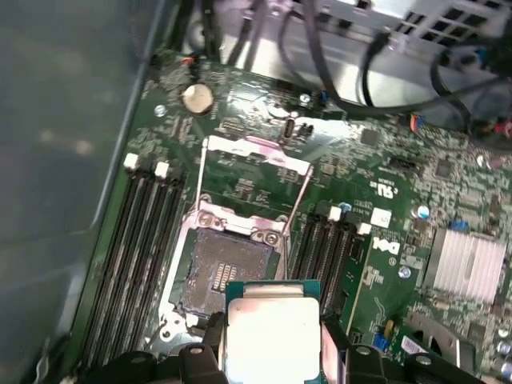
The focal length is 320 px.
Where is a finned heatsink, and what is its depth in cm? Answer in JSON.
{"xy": [466, 262], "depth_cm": 21.4}
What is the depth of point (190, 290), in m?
0.214
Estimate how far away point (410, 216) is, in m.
0.225
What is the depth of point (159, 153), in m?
0.220
